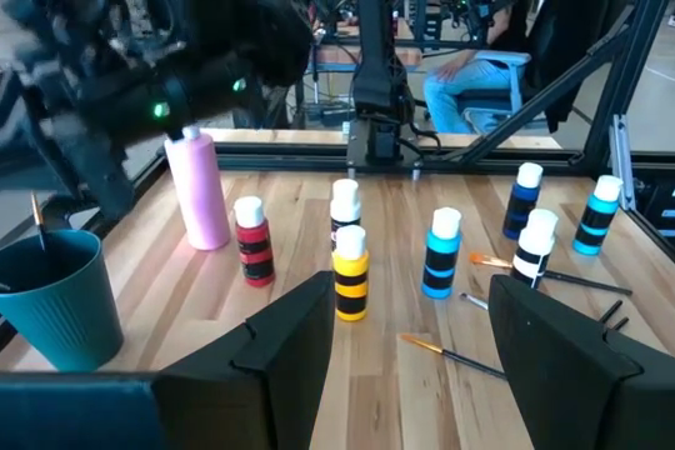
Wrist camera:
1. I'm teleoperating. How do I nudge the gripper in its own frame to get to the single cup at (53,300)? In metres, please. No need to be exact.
The gripper should go 0.25m left, 0.10m down and 0.16m forward.
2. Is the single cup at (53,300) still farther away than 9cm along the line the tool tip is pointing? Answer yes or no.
Yes.
